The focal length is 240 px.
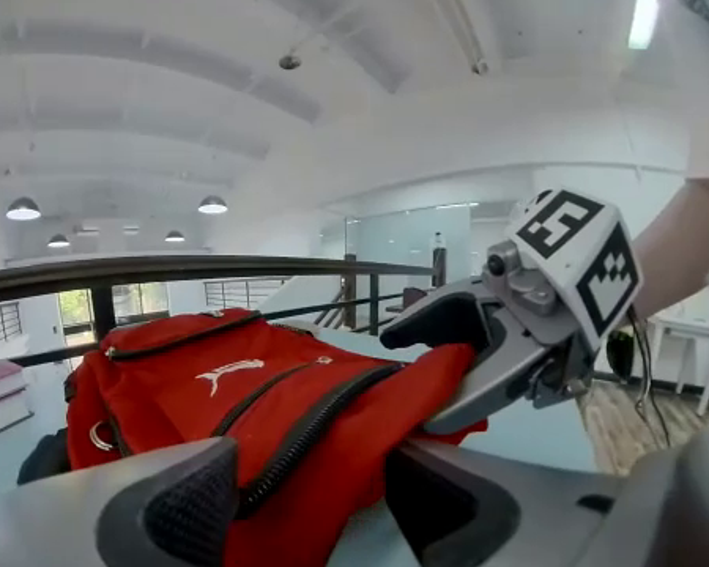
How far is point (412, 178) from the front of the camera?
3187 mm

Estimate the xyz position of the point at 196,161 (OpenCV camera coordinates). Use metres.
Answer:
(-3.137, -2.667, 4.088)

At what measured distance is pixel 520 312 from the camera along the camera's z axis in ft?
0.506

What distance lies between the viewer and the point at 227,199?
5.712 meters

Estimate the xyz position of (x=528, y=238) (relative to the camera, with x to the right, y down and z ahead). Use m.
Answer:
(0.133, -0.037, 0.167)

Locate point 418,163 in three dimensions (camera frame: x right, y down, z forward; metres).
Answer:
(0.873, -1.614, 3.102)

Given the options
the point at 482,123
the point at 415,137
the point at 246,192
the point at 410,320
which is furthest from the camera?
the point at 246,192

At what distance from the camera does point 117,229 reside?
13.500 ft

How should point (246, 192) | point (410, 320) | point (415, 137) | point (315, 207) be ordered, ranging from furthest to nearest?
point (246, 192) > point (315, 207) > point (415, 137) > point (410, 320)

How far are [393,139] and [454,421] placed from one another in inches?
150.09

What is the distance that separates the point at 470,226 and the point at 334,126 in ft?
10.160

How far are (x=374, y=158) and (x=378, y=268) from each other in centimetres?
250.6

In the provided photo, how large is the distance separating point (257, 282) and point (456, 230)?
451.8 cm

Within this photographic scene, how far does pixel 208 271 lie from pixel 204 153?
4.805m

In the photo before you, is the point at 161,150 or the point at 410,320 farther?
the point at 161,150

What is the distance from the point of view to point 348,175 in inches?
146.41

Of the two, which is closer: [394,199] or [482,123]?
[482,123]

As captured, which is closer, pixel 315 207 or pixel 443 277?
pixel 443 277

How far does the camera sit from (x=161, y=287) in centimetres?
604.2

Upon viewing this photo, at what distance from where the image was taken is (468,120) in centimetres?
265.2

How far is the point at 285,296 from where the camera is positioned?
3052 millimetres

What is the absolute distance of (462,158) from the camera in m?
2.790

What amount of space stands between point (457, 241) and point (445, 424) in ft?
17.114
